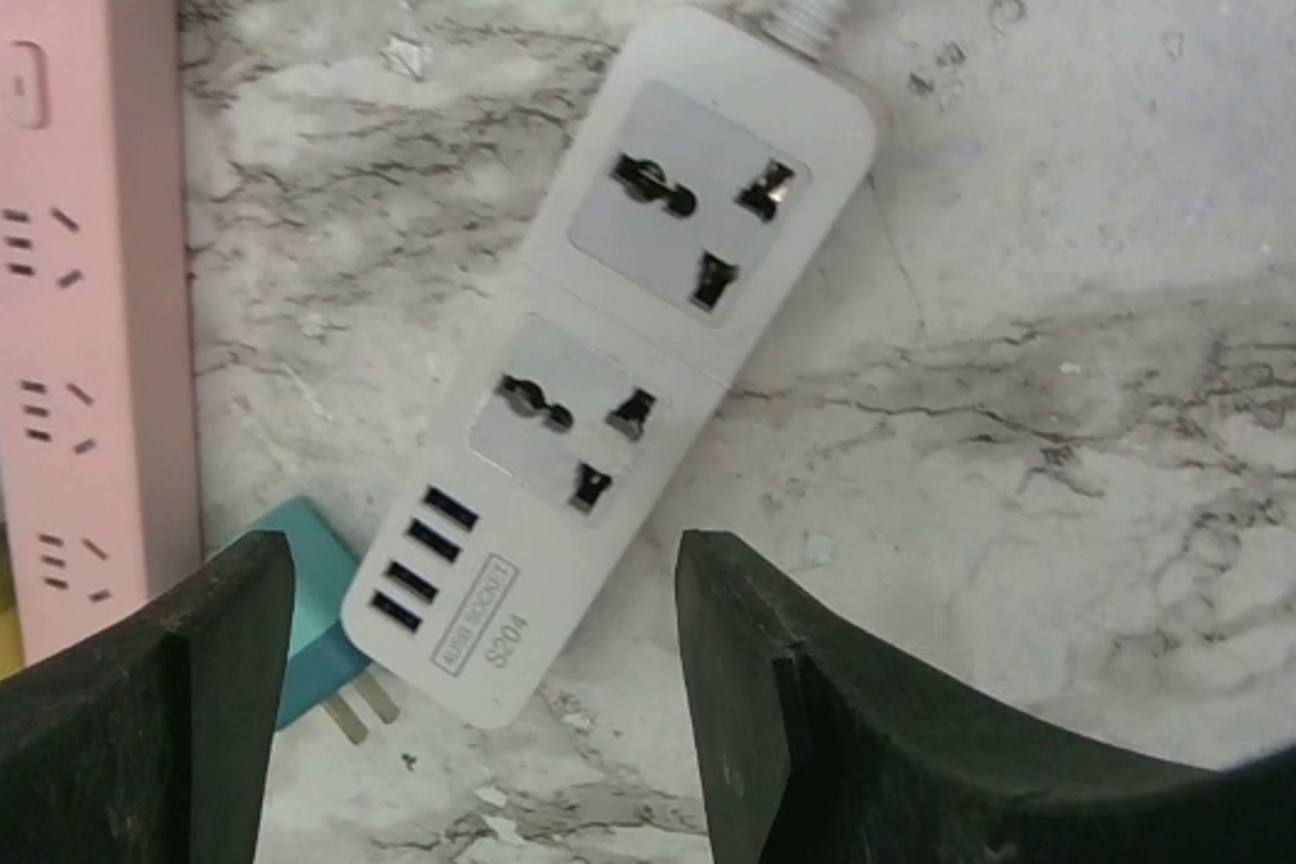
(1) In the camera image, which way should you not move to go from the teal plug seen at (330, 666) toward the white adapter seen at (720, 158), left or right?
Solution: left
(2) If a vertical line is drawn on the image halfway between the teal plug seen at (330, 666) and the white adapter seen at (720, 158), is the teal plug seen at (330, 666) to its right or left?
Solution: left
